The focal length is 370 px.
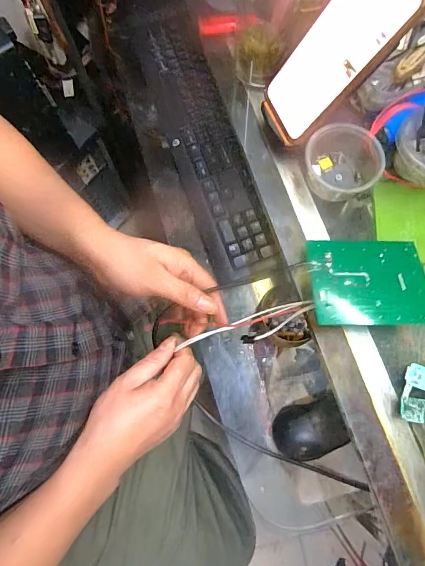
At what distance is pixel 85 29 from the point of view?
85.2 centimetres

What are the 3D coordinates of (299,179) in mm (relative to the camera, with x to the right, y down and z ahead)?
(97, -116, 415)

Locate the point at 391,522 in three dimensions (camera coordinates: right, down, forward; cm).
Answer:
(15.9, 21.4, 33.8)

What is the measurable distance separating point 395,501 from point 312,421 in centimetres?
11.8

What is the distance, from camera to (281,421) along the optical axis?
45.4 centimetres

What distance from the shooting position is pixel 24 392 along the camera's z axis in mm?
355

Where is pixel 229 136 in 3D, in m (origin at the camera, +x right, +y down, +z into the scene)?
(0.025, -0.215, 0.546)

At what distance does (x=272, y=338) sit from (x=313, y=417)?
104 mm

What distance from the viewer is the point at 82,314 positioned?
16.59 inches

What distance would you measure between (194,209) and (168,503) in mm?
420

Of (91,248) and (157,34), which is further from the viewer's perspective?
(157,34)

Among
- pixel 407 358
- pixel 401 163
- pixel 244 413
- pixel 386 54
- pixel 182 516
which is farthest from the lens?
pixel 182 516

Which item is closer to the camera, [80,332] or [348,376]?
[348,376]

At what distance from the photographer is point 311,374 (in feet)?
1.58

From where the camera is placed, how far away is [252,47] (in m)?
0.40

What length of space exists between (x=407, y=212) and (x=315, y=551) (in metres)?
1.04

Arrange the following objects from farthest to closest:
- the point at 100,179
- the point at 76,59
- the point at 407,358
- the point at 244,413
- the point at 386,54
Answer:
the point at 100,179 > the point at 76,59 > the point at 244,413 > the point at 407,358 > the point at 386,54

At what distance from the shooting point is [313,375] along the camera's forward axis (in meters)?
0.48

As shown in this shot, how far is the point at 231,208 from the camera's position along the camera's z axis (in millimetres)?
524

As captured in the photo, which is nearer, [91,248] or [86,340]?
[91,248]

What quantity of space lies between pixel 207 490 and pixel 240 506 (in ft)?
0.22

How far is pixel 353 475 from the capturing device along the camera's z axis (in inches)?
17.56

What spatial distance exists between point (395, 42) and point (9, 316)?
0.40m
